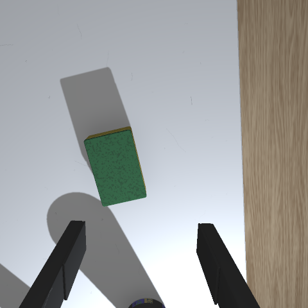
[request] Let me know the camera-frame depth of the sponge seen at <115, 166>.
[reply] About 35.7 cm.
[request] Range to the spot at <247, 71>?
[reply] 106.7 cm or so.
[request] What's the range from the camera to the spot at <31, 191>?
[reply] Its depth is about 39.3 cm.
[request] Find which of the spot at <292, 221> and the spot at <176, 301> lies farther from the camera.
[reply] I'd go with the spot at <292, 221>.
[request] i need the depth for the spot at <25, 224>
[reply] The spot at <25, 224> sits about 40.6 cm away.
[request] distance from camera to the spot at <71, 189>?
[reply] I'd say 39.7 cm.
